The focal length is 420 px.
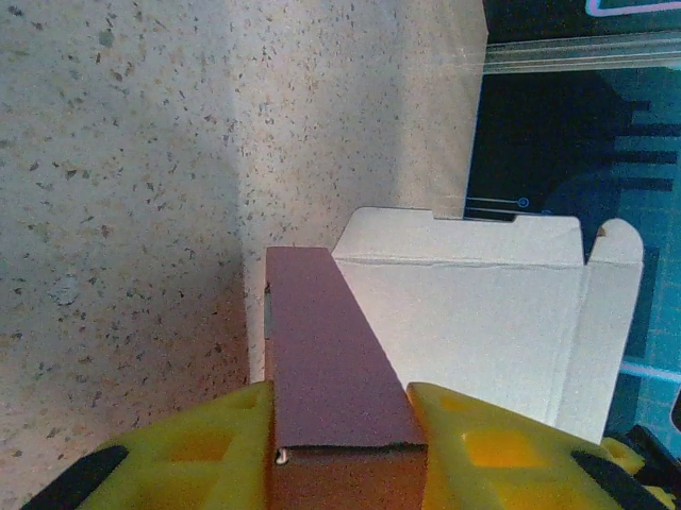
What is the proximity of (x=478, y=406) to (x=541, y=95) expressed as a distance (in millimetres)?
778

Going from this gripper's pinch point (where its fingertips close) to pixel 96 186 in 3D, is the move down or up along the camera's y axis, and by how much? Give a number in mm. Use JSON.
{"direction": "up", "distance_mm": 54}

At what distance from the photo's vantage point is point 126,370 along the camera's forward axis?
0.444 ft

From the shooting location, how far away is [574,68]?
0.68m

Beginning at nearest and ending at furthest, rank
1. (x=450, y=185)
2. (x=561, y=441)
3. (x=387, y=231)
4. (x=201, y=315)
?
(x=561, y=441) → (x=201, y=315) → (x=387, y=231) → (x=450, y=185)

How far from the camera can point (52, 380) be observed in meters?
0.11

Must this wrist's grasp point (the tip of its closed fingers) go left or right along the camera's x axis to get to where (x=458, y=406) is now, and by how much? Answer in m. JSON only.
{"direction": "right", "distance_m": 0.021}

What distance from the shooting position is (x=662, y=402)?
0.62 metres

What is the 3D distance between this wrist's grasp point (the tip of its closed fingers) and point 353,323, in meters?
0.02

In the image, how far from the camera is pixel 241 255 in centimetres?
18.2

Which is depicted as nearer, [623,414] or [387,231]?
[387,231]

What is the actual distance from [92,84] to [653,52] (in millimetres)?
802

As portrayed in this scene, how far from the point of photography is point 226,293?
176 mm

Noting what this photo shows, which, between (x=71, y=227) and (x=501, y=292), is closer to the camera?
(x=71, y=227)

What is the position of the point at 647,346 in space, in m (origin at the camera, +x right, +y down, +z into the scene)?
(0.476, 0.144, 0.635)

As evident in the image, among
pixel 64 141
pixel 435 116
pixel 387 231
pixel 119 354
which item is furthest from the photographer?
pixel 435 116

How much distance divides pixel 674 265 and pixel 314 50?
2.232 ft

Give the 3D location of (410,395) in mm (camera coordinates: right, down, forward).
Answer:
(15, 29, 86)

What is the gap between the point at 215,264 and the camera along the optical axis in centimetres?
16.8

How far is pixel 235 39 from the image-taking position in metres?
0.16

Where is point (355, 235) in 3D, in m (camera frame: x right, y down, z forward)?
(0.007, -0.009, 0.191)

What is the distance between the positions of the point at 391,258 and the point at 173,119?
0.354 ft

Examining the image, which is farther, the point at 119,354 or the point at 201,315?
the point at 201,315

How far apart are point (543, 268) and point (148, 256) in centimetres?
17.6

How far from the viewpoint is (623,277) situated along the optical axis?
0.21 meters

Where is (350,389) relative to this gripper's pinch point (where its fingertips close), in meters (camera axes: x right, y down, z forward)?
(0.001, -0.007, -0.011)
